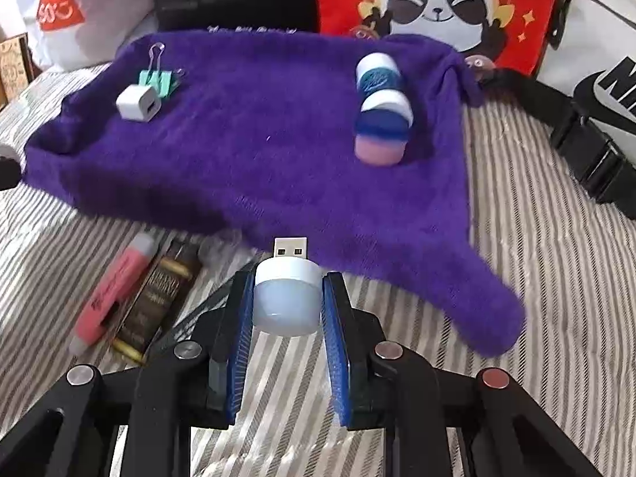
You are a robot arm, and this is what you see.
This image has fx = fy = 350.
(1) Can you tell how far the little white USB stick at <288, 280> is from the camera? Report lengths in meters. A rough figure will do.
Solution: 0.11
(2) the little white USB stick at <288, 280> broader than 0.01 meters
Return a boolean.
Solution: true
